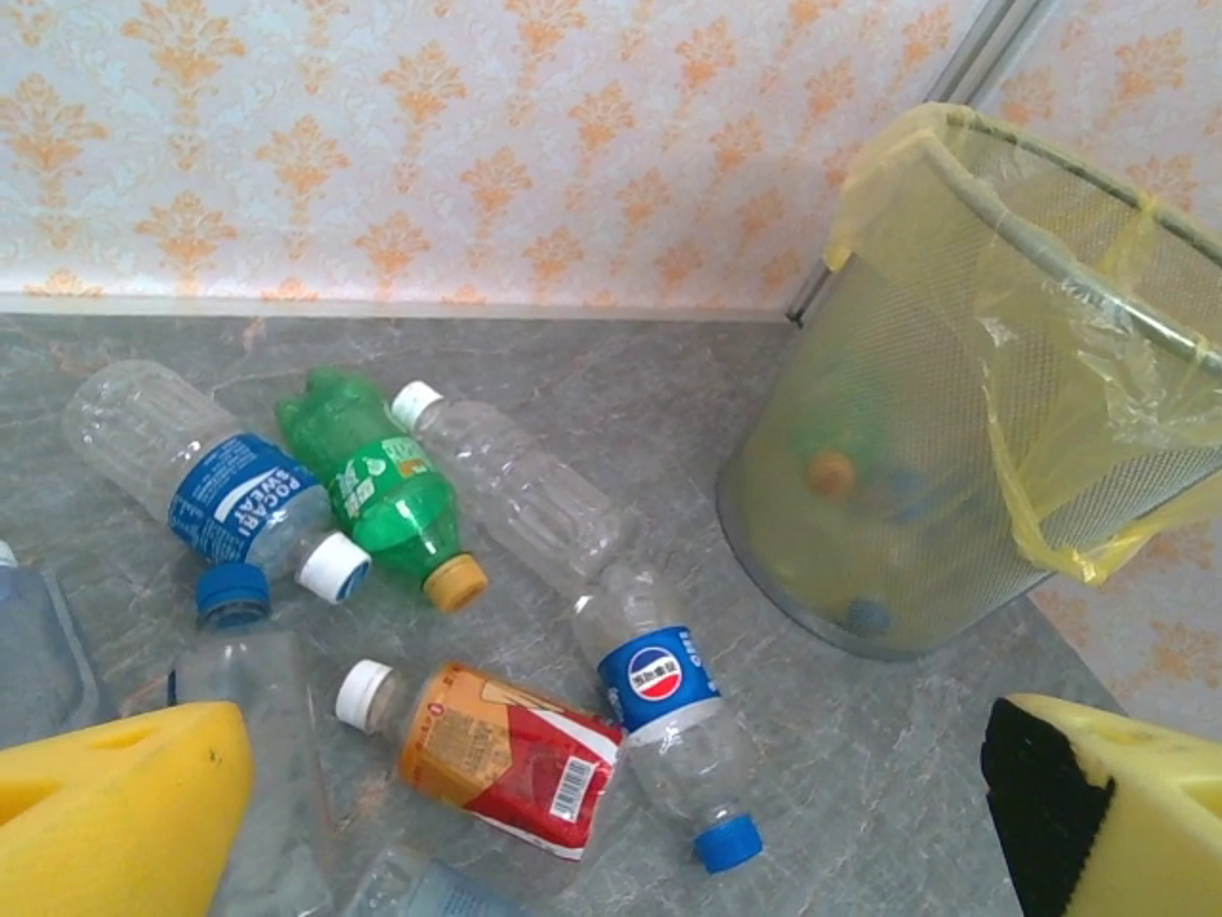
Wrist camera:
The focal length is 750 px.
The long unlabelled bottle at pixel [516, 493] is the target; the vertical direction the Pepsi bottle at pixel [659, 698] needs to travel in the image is up.
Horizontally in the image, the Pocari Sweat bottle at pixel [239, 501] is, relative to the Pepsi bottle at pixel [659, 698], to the left.
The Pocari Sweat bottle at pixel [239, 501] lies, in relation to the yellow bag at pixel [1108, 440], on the left side of it in the image.
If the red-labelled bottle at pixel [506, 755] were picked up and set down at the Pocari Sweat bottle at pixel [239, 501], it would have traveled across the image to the left.
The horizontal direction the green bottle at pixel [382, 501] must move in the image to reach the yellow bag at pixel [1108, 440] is right.
